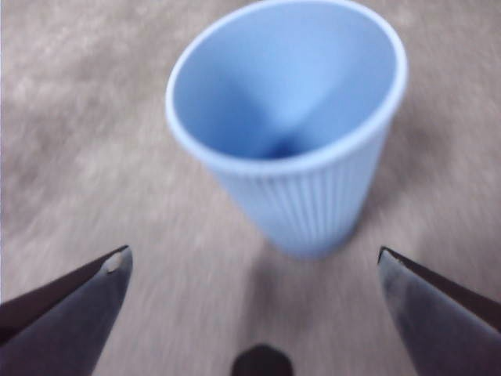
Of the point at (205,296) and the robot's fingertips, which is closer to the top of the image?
The robot's fingertips.
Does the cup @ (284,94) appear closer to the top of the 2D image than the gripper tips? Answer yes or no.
Yes.
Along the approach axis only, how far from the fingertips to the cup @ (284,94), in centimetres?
6.1
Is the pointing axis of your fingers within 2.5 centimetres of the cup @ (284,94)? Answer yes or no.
No.
